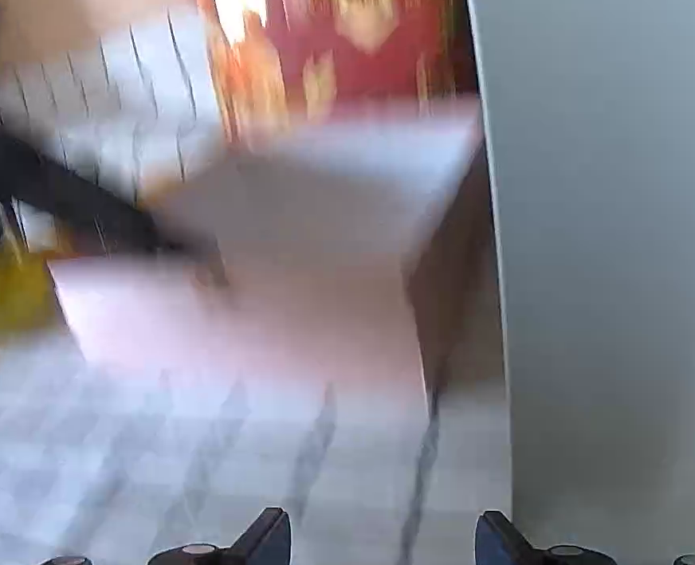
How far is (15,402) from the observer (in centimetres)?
30.2

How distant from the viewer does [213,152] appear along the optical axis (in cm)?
40.9

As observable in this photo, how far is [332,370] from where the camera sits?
23.7cm

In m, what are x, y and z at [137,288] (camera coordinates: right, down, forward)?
(-0.094, 0.001, 0.255)

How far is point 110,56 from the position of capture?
0.561 meters

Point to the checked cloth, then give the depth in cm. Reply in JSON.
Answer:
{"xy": [56, 483], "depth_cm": 23.7}

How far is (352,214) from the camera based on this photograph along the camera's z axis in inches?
15.20

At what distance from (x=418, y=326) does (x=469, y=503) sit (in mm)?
66

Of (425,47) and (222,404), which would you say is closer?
(222,404)

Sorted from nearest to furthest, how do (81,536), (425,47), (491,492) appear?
(491,492)
(81,536)
(425,47)

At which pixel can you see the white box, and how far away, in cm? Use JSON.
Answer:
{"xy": [279, 292], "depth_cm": 22.5}

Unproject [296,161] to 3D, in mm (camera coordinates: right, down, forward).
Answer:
(-36, -86, 413)

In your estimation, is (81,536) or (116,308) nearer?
(81,536)

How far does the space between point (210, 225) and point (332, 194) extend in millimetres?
87

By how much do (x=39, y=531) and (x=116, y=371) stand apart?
103 mm

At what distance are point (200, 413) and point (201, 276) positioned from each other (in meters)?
0.065

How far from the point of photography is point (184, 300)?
24.6 centimetres

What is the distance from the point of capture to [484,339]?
0.255 m

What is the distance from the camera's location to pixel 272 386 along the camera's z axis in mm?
257
